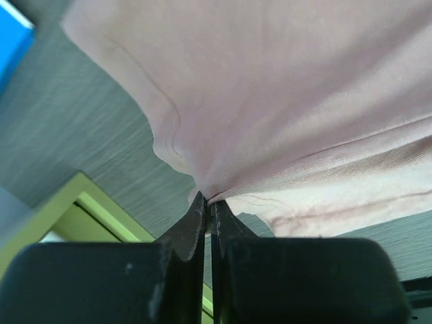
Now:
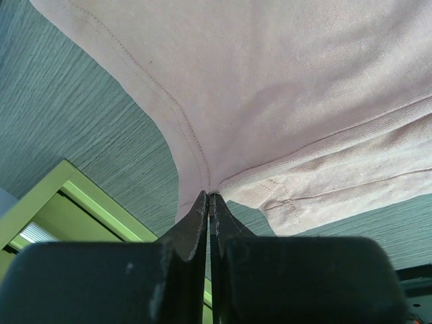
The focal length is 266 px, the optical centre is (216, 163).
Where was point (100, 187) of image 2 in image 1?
[112, 198]
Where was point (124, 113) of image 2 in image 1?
[141, 130]
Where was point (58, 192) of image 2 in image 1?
[74, 204]
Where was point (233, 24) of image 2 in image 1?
[247, 57]
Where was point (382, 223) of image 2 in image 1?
[379, 237]
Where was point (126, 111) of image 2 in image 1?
[143, 129]
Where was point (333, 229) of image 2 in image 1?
hidden
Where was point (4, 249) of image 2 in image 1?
hidden
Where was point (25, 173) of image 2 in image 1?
[41, 184]
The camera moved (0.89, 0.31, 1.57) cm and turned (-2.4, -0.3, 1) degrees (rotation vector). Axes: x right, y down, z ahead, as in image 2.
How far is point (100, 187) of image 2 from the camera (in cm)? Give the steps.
In image 1: (112, 198)
Lens distortion: small
With the camera's turn undone = (112, 198) rotated by (2.4, 0.3, -1) degrees = (115, 188)
Shift in x = 115 − 100 = 15 px
Pixels from centre = 115 − 216 = -101 px
Depth = (focal length × move right − pixels from centre × move ahead) / shift = (266 × 0.89 − (-101) × 1.57) / 15 = (236.74 − (-158.57)) / 15 = 395.31 / 15 = 26.4 cm
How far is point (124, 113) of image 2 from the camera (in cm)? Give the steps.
In image 1: (141, 130)
Lens distortion: small
With the camera's turn undone = (141, 130) rotated by (2.4, 0.3, -1) degrees = (141, 120)
Shift in x = 141 − 124 = 17 px
Pixels from centre = 141 − 216 = -75 px
Depth = (focal length × move right − pixels from centre × move ahead) / shift = (266 × 0.89 − (-75) × 1.57) / 17 = (236.74 − (-117.75)) / 17 = 354.49 / 17 = 20.9 cm
